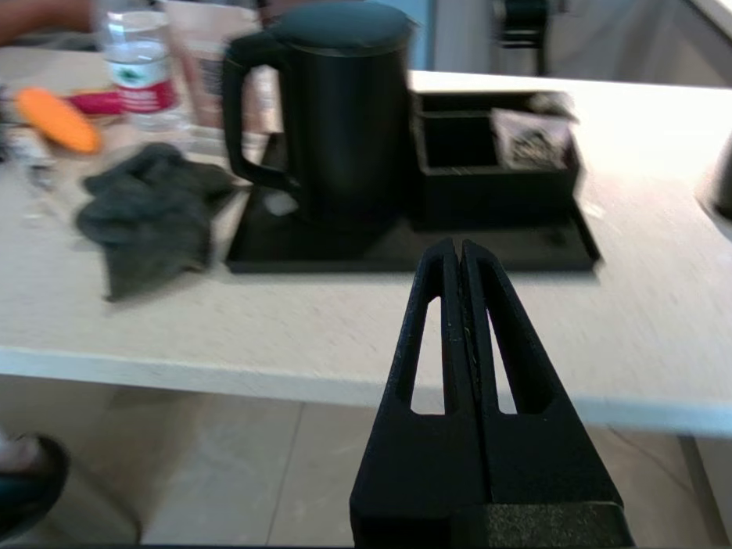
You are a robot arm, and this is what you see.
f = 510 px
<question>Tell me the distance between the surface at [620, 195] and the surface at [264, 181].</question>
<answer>0.382 m</answer>
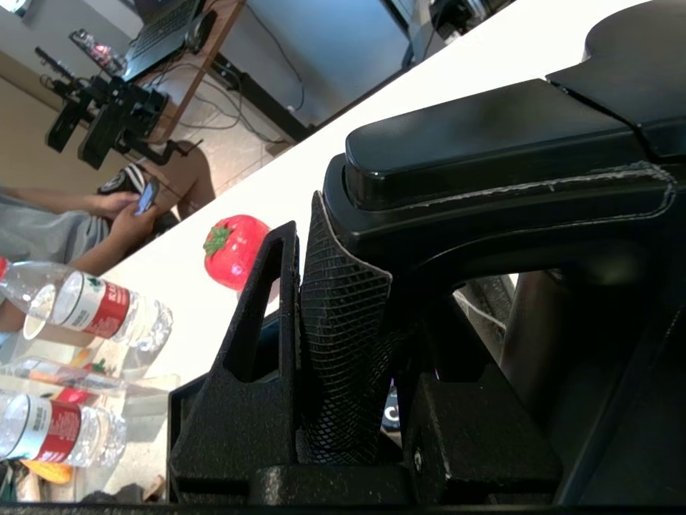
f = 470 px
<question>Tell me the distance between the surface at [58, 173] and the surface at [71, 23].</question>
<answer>1.349 m</answer>
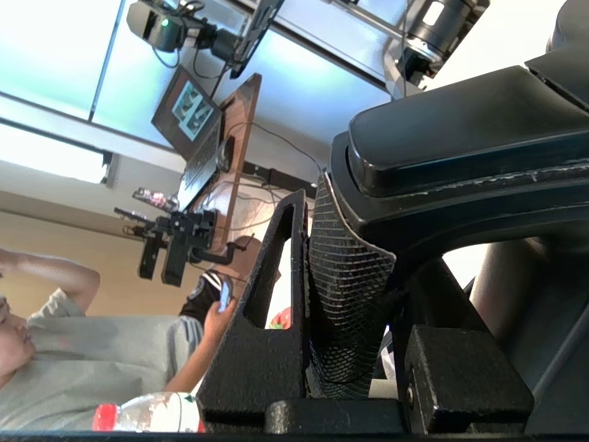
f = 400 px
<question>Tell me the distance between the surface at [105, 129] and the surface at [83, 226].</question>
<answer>1.592 m</answer>
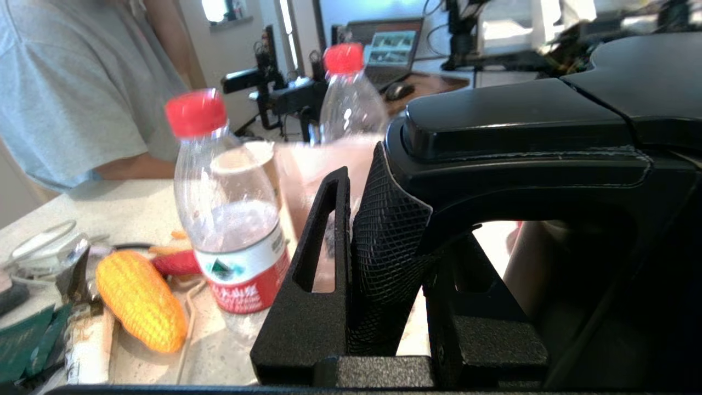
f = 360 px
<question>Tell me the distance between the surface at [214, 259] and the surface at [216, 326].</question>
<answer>0.128 m</answer>
